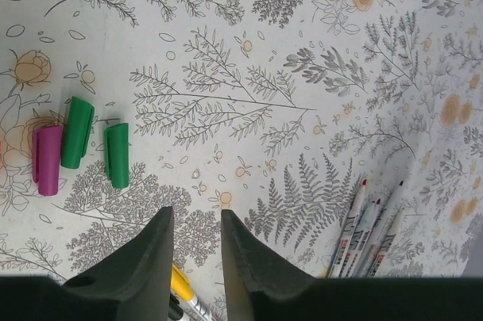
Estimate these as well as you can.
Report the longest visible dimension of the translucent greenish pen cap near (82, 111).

Approx. 4.0 centimetres

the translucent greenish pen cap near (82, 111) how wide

Approx. 1.4 centimetres

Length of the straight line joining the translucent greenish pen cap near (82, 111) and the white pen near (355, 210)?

Approx. 29.7 centimetres

